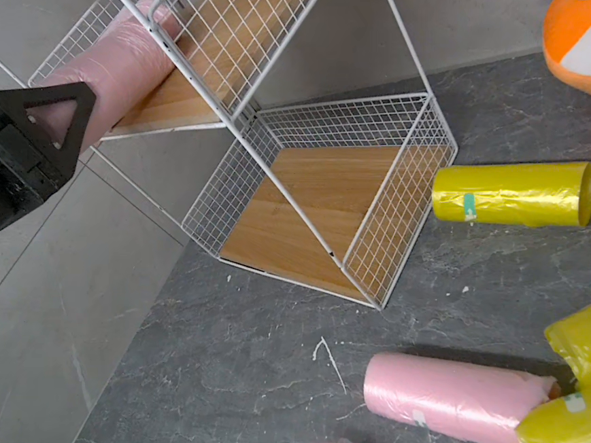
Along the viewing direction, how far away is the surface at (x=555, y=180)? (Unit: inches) 14.7 in.
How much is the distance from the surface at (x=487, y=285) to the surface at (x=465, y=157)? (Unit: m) 0.158 m.
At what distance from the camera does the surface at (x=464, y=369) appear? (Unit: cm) 33.4 cm.
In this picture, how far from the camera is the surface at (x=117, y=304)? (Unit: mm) 755 mm.
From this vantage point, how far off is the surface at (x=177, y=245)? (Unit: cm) 82.9 cm.
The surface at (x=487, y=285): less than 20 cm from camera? No.
